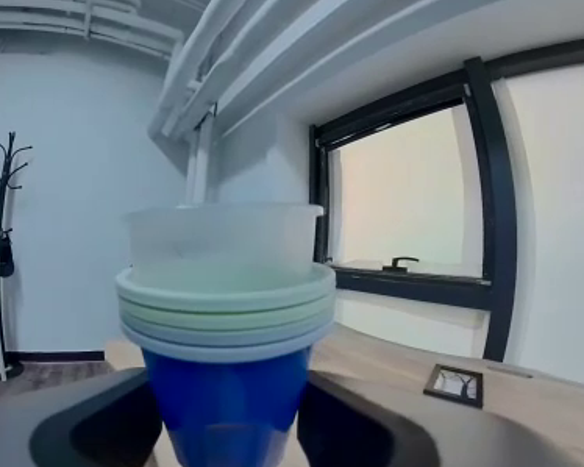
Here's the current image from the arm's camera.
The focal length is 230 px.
the spot at pixel (38,153) camera depth = 1062mm
the spot at pixel (355,295) distance to camera = 1187mm
the spot at pixel (175,58) camera range = 1422mm
the spot at pixel (331,221) observed depth = 1374mm
the spot at pixel (277,94) minus the spot at pixel (222,57) depth = 237mm
